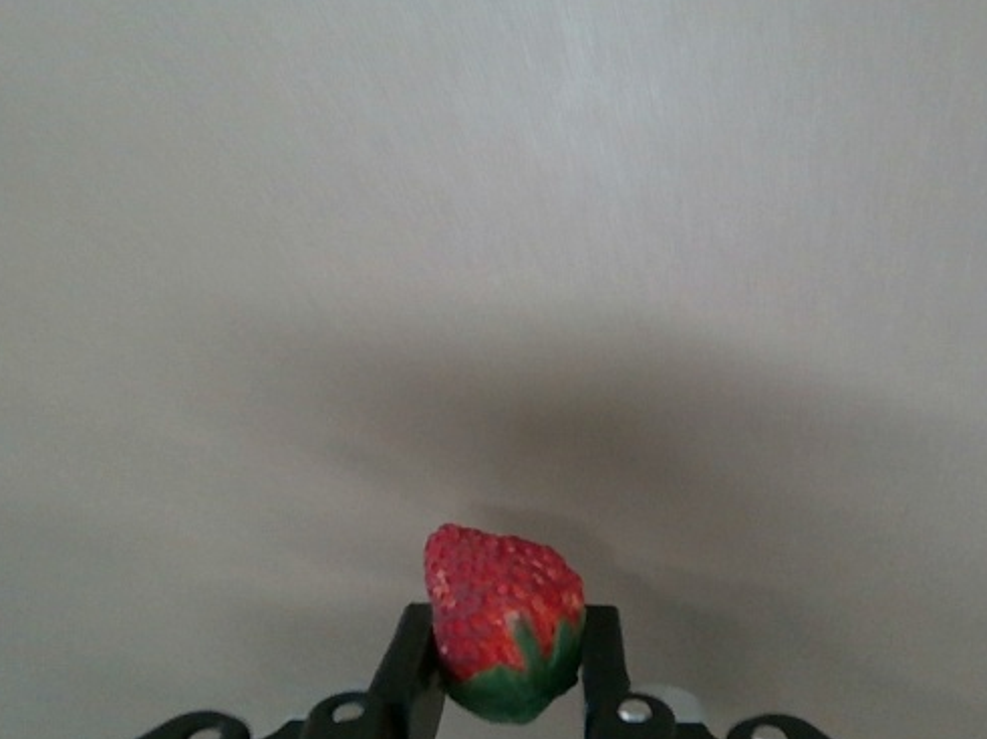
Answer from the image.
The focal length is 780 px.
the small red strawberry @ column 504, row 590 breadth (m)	0.03
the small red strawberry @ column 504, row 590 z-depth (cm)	14
